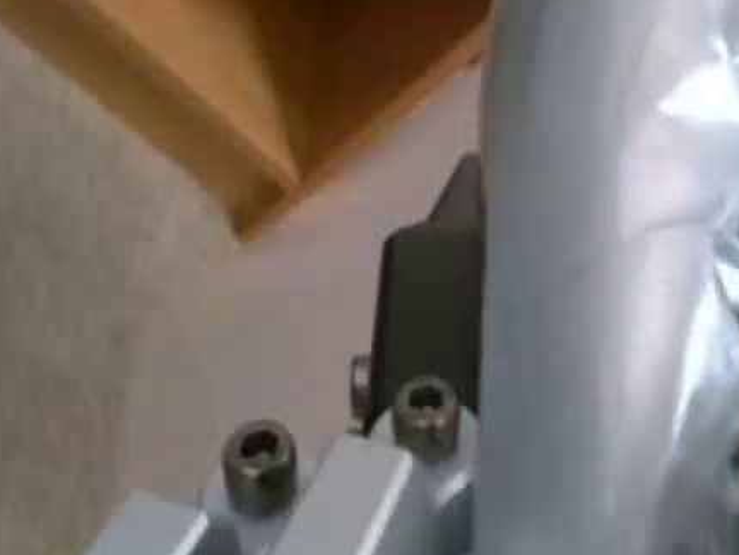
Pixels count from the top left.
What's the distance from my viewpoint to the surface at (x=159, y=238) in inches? 21.9
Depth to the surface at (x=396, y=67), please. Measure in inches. 20.4
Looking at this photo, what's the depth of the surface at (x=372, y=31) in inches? 22.0
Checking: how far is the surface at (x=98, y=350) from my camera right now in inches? 19.9
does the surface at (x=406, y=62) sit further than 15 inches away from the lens yes
